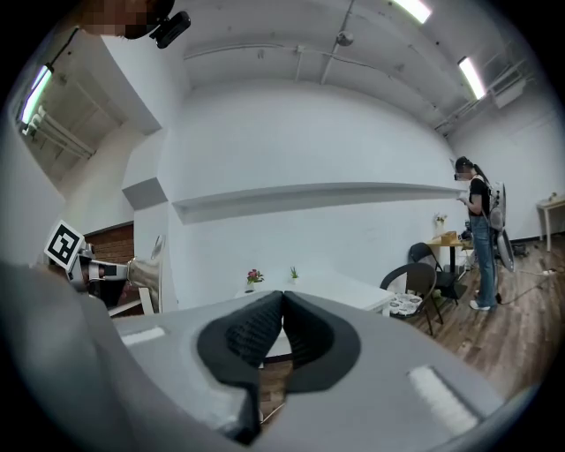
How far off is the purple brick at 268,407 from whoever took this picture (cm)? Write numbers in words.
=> No purple brick in this image
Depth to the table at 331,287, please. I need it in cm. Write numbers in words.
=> Seventy-seven centimetres
